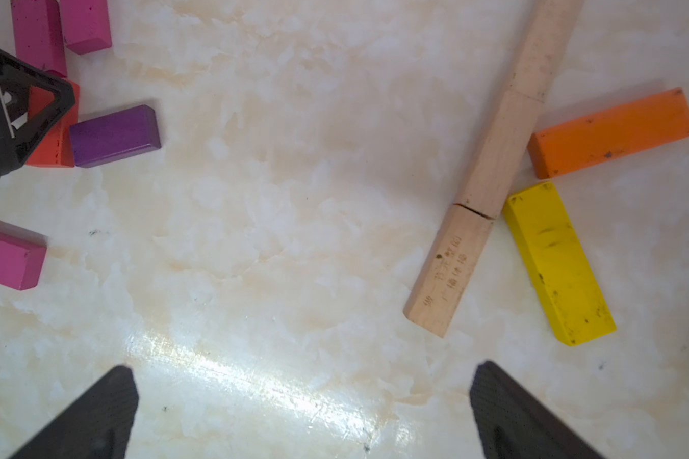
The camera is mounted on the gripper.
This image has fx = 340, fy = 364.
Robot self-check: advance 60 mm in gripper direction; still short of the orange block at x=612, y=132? yes
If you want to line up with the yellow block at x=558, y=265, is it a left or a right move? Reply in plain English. To reach the yellow block at x=558, y=265, the hand has to go right.
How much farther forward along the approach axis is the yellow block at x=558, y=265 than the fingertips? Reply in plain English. For the fingertips to be even with the yellow block at x=558, y=265, the arm must advance 10.7 cm.
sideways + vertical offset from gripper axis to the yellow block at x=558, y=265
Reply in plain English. To line the gripper up with the yellow block at x=558, y=265 in its own frame, it should move 15.8 cm to the right and 4.4 cm down.
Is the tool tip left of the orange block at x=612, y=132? yes
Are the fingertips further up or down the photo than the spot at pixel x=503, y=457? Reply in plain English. The fingertips are further up in the photo.
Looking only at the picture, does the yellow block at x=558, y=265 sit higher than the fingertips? Yes.
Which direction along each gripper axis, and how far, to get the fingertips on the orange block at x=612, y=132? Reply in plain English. Measured from the fingertips in the end effector's frame, the orange block at x=612, y=132 lies 19.3 cm to the right, 2.3 cm up and 14.3 cm forward.
